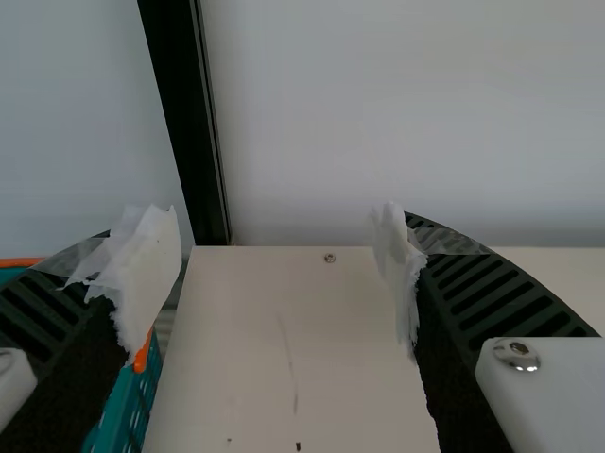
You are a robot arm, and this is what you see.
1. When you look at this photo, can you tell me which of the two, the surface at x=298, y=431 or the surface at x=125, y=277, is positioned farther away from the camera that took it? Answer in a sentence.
The surface at x=298, y=431 is further away.
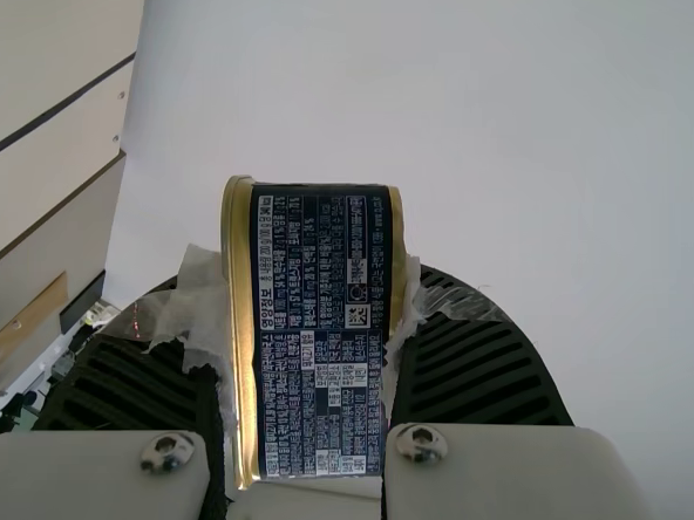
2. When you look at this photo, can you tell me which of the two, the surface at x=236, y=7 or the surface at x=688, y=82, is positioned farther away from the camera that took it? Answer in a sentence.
The surface at x=236, y=7 is further away.
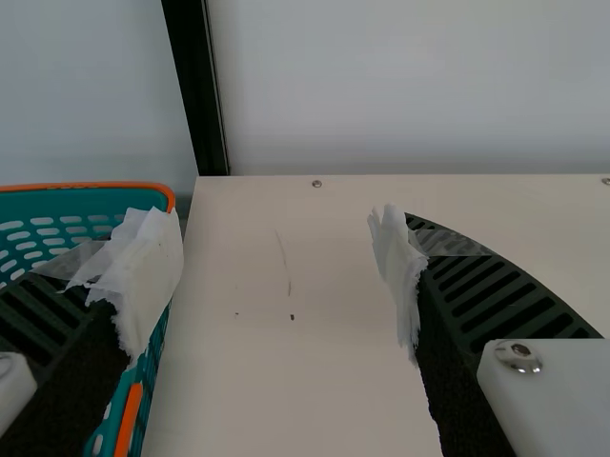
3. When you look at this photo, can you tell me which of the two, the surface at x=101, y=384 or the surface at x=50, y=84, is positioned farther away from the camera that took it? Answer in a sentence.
The surface at x=50, y=84 is further away.
